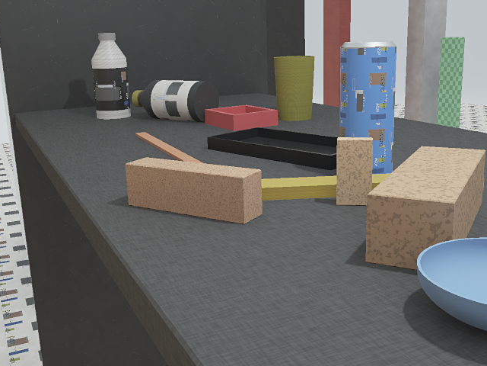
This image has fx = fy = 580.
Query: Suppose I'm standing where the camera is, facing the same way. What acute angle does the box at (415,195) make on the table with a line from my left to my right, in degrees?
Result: 62°.
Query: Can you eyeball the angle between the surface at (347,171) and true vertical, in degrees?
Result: 0°.
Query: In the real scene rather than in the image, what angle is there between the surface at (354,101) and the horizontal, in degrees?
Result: 90°.
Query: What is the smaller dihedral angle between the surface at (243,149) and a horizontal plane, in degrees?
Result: 90°.
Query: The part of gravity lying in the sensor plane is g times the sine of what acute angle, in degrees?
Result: 75°.
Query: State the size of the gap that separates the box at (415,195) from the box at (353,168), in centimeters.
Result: 3 cm.
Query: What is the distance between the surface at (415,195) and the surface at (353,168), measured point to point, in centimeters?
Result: 13 cm.
